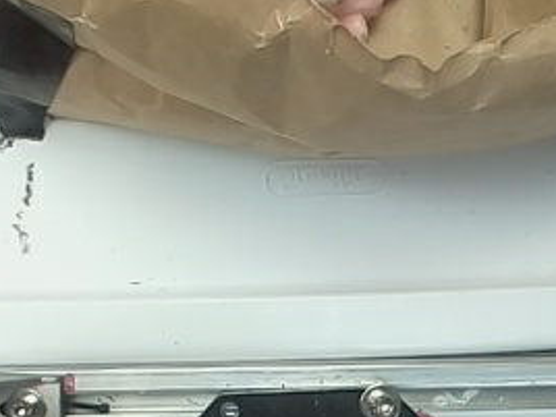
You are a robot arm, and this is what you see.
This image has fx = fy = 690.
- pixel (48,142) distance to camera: 283 mm
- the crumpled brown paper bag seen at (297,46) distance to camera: 156 mm
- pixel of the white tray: (297,243)
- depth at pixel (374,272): 281 mm
